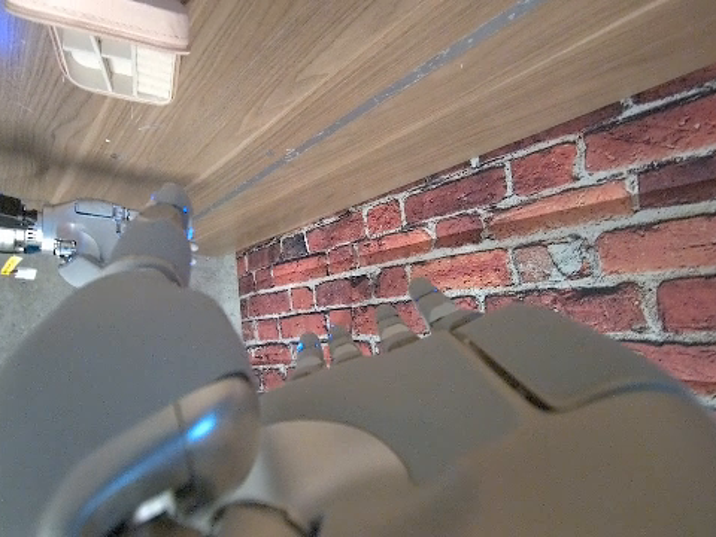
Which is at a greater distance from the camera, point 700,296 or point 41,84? point 700,296
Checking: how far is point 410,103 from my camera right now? 17.9 in
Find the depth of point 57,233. 15.2 in
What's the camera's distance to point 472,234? 24.8 in
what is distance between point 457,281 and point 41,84 25.2 in
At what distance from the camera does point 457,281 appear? 25.0 in
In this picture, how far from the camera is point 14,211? 14.2 in
